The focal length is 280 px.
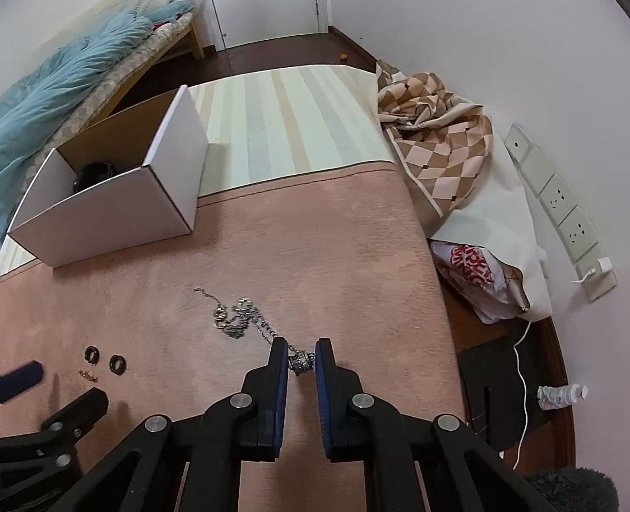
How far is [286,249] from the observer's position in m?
0.18

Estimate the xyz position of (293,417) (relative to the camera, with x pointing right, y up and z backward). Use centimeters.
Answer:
(-1.0, -8.4, -12.7)

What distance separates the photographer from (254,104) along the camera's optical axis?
0.29m

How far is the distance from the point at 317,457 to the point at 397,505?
99 mm

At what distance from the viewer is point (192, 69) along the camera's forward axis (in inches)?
61.55

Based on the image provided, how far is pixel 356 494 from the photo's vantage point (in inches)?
4.07

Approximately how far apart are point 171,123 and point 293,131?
4.76 inches

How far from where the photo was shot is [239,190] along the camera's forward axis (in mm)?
211

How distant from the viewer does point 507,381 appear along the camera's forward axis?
1.514 feet

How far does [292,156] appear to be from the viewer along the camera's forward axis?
229 mm

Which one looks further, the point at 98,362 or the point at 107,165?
the point at 107,165

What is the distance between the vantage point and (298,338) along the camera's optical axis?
0.15 metres

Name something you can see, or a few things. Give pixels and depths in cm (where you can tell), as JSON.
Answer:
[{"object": "rings", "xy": [91, 355]}, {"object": "checked cloth", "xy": [434, 121], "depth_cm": 58.7}, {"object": "printed bag", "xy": [470, 270], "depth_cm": 46.9}, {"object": "open white cardboard box", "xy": [122, 211], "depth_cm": 15.6}, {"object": "chain necklace", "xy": [238, 317]}]

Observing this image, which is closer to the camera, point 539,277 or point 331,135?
point 331,135

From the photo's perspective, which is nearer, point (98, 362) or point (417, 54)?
point (98, 362)

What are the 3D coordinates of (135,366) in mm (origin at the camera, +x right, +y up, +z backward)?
(-116, -70, -142)

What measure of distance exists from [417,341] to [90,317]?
23.3 centimetres

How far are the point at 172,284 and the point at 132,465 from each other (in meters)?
0.14
